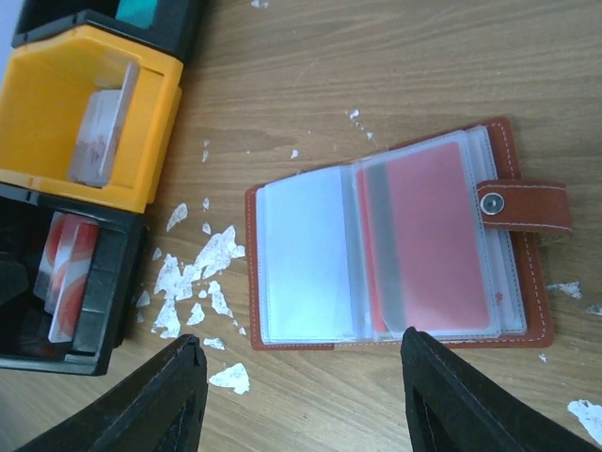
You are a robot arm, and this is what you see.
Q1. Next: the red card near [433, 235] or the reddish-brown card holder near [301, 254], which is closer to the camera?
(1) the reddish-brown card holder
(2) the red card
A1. (2)

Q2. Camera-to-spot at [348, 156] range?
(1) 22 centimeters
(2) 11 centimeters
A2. (1)

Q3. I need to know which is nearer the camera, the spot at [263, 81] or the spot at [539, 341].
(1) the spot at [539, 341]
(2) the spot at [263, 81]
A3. (1)

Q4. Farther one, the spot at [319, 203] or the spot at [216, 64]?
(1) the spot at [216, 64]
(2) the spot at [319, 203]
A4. (1)

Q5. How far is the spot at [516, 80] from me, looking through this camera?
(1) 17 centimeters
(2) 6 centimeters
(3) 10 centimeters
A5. (1)

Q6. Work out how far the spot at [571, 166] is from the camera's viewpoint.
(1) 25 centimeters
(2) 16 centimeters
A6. (2)

